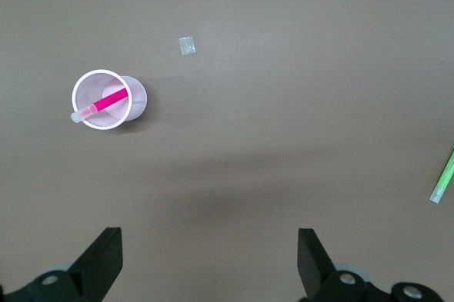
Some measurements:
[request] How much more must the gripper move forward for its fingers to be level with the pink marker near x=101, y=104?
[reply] approx. 30.2 centimeters
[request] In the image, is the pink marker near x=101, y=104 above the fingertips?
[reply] yes
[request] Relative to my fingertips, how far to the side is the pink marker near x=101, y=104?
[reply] left 18.9 centimeters
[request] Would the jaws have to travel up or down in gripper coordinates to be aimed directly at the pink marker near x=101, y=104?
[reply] up
